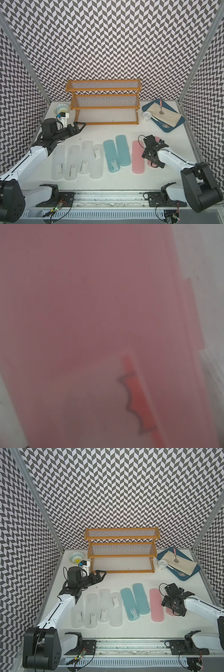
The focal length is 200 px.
Tell me how far into the scene pixel (217, 292) sits, measured from the camera. Answer in millimeters. A rough figure will do. Say it as you would aloud.
=> Seventy-nine millimetres.
Tell me how far into the scene pixel (180, 279) sits, measured from the camera. Answer in millimeters. A rough figure will do. Say it as you would aloud.
=> Seventy-eight millimetres.
Tell me how far into the scene pixel (22, 444) sits, measured from the camera. Answer in millimeters. A rough figure will do. Say it as you would aloud.
=> Ninety-four millimetres.
